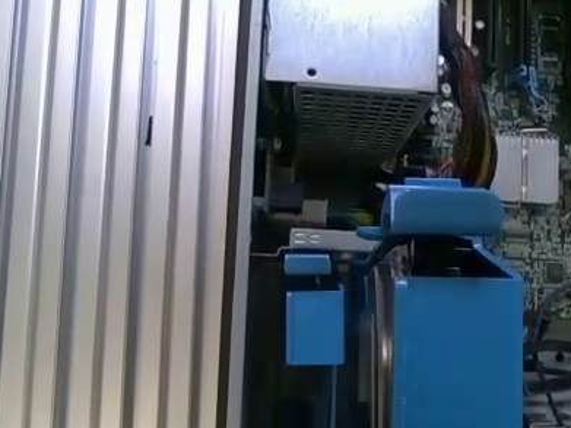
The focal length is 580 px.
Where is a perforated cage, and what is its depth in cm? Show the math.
Location: (361, 127)
Endpoints: (299, 122), (412, 130)
Size in the image = √((412 − 299)² + (130 − 122)²) = 113 px
Physical size ≈ 5.0 cm
Depth = focal length × physical size / size in the image = 580 × 5.0 / 113 = 25.7 cm
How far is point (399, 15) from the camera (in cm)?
20.9
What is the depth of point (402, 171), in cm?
34.0
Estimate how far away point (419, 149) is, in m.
0.34
